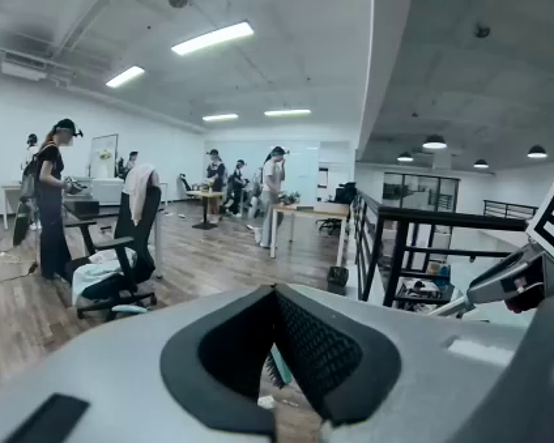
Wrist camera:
| the spot at [315, 106] depth (from camera) (metres) | 5.2 |
| depth of the spot at [410, 170] (metres) | 6.7 |
| the spot at [184, 166] minus the spot at [392, 86] depth (metres) | 3.0 |
| closer to viewer the spot at [286, 118] vs the spot at [214, 262] | spot at [214, 262] |
| depth to the spot at [434, 217] (metres) | 1.1 |
